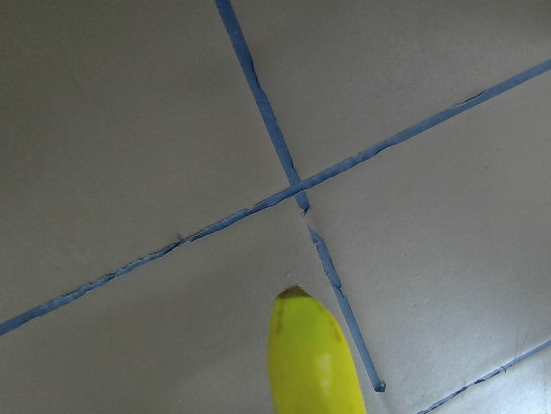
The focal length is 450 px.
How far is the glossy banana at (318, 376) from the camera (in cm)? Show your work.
Actual size ≈ 3.2 cm
Edges: (271, 386), (355, 370)
Size in the image = sqrt((355 - 271)^2 + (386 - 370)^2) = 86 px
Depth = focal length * actual size / size in the image = 450 * 3.2 / 86 = 16.7 cm
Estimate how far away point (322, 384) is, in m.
0.159
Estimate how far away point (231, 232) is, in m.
0.393
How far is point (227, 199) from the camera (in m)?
0.377
